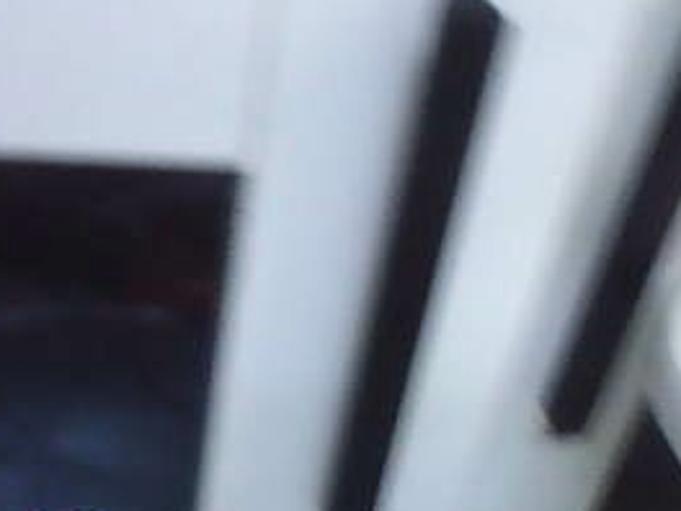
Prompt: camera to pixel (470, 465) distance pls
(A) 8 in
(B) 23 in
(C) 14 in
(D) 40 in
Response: (C) 14 in

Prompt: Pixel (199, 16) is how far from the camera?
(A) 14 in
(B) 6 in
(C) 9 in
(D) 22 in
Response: (C) 9 in

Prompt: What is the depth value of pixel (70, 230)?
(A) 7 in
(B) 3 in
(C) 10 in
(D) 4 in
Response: (C) 10 in

